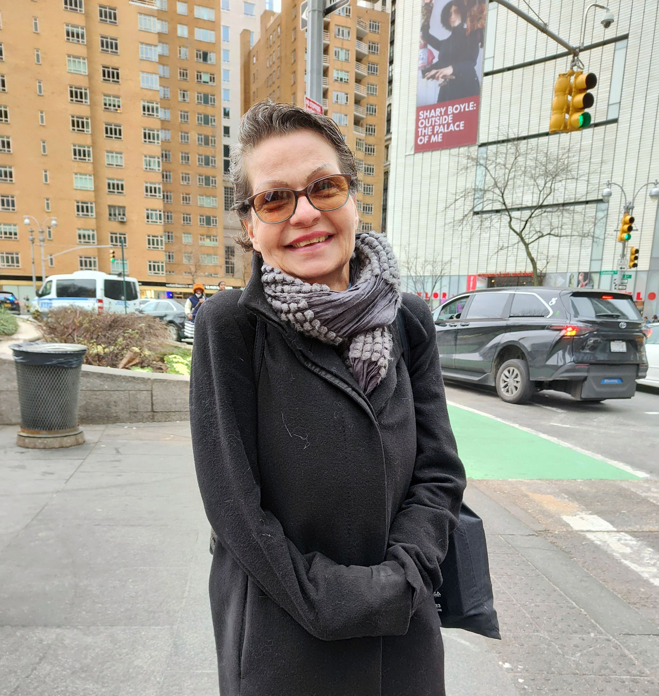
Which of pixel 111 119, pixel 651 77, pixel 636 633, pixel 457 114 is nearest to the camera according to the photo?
pixel 636 633

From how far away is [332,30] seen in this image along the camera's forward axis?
60406 mm

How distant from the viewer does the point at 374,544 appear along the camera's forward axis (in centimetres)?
118

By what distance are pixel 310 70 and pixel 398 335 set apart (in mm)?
5789

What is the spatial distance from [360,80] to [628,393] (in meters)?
67.5

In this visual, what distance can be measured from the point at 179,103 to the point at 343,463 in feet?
261

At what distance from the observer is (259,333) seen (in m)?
1.17

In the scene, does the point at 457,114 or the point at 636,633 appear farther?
the point at 457,114

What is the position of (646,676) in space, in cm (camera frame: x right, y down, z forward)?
(146, 152, 224)

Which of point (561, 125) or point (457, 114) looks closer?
point (561, 125)

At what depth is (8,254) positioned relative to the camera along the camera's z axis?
52.9 metres

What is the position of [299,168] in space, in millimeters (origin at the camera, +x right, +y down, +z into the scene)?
(-78, -473, 1280)

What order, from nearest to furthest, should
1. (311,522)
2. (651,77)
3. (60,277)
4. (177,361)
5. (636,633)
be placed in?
1. (311,522)
2. (636,633)
3. (177,361)
4. (60,277)
5. (651,77)

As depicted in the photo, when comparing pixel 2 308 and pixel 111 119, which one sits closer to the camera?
pixel 2 308

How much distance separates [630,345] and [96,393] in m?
8.14

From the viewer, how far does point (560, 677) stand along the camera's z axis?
2.24m

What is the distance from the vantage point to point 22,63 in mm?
51625

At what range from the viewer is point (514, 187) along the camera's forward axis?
104 ft

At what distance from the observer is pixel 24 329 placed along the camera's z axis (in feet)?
26.3

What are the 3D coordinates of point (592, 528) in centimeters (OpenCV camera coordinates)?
(210, 144, 388)

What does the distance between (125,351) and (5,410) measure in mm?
1950

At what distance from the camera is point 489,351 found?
9125 mm

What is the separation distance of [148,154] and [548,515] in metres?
62.8
